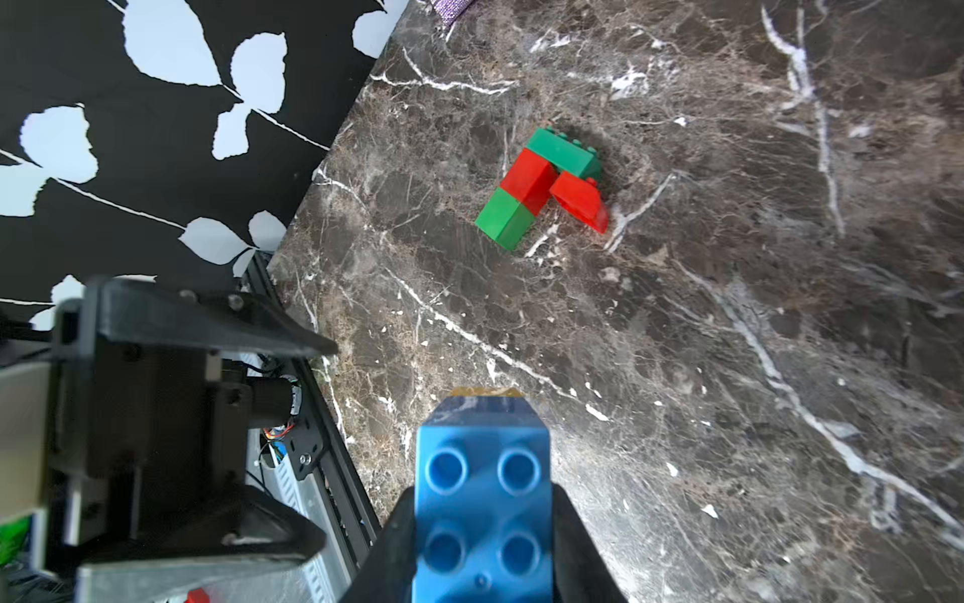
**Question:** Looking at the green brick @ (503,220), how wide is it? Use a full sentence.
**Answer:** The width of the green brick @ (503,220) is 43 millimetres.

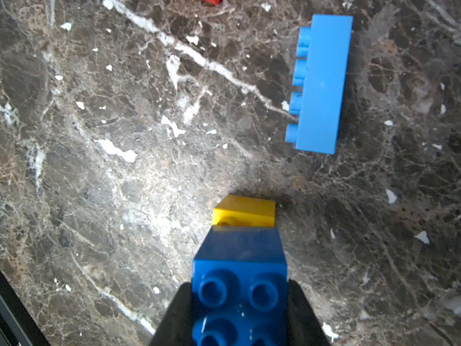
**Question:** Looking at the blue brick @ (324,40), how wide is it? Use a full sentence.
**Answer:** The width of the blue brick @ (324,40) is 27 millimetres.

